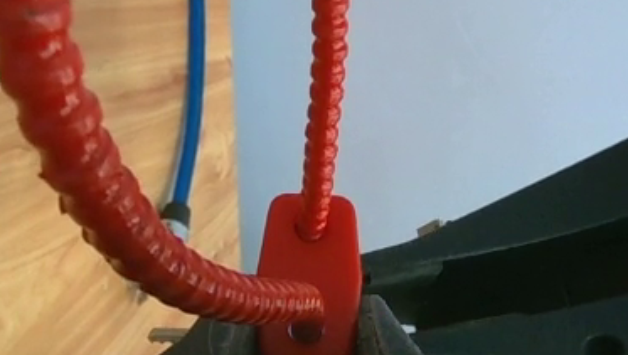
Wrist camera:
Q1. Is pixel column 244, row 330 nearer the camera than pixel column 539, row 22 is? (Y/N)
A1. Y.

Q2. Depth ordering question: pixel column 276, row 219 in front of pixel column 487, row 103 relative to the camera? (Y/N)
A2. Y.

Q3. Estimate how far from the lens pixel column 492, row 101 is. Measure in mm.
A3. Its depth is about 758 mm.

